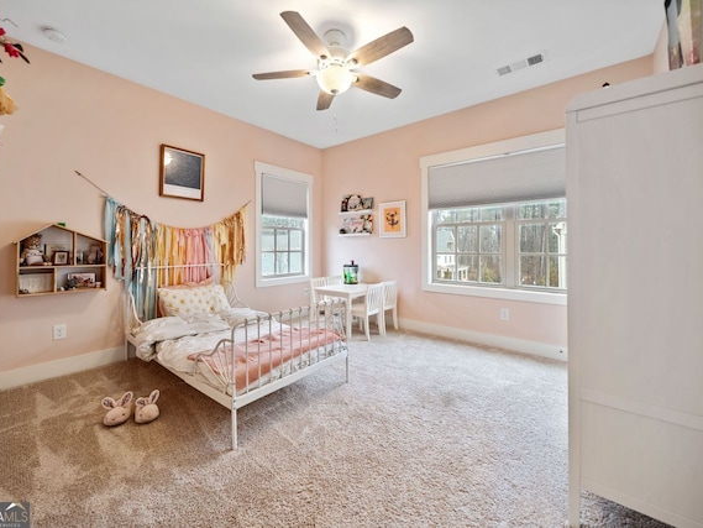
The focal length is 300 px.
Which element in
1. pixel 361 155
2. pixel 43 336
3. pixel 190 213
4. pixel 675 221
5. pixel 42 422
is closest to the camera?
pixel 675 221

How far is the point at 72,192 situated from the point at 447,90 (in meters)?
3.79

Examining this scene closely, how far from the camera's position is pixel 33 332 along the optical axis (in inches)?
100.0

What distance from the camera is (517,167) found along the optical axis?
11.1ft

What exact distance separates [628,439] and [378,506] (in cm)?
104

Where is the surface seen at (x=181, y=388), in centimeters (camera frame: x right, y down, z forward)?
(-141, 103, 248)

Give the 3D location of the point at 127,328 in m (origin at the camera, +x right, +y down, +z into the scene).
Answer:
(-2.23, 0.64, 2.98)

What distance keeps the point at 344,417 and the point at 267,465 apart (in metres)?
0.62

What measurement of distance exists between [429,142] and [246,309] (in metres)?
3.11

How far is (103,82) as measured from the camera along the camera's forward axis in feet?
9.30

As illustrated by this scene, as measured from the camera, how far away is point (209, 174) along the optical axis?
3.68 meters

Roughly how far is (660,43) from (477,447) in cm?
339

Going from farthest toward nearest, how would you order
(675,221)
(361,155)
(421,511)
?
(361,155), (421,511), (675,221)

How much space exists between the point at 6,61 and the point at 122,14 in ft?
3.80

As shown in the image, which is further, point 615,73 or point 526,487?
point 615,73

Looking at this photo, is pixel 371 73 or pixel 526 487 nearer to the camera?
pixel 526 487

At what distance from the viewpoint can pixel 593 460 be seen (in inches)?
48.1

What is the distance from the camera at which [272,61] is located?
270cm

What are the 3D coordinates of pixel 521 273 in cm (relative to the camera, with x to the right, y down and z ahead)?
(195, 11, 349)

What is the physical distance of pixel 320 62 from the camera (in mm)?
2327

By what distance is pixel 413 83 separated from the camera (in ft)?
10.1

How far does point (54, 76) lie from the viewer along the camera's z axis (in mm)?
2575
